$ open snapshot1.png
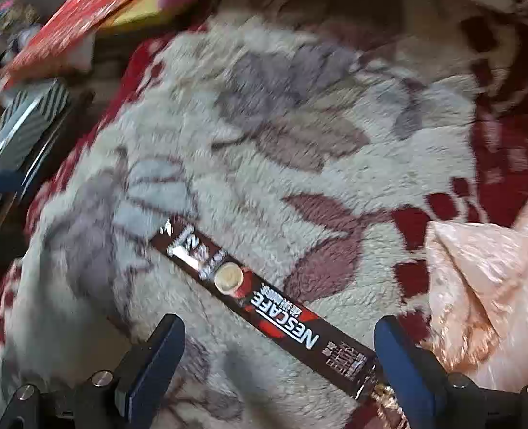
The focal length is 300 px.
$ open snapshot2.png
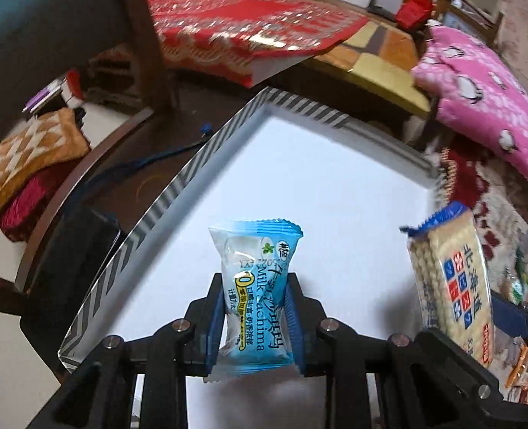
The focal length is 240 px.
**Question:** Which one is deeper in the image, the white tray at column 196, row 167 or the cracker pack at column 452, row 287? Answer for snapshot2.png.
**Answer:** The white tray is the farther one.

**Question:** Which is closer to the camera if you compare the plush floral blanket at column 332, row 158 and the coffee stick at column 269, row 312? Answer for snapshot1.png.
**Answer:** The coffee stick, by the look of it.

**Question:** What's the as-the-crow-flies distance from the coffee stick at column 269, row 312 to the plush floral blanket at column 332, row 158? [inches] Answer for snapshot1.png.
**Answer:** Just about 4 in.

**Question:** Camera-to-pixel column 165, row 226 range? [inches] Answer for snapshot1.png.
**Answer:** Its depth is about 7 in.

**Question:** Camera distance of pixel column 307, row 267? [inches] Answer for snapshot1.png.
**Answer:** Close to 6 in.

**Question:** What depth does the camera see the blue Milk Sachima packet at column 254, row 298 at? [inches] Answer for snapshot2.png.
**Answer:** I'd say 4 in.

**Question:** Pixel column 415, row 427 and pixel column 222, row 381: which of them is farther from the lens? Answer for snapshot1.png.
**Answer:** That's pixel column 222, row 381.

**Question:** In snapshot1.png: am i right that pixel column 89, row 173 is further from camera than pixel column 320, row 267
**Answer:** Yes.

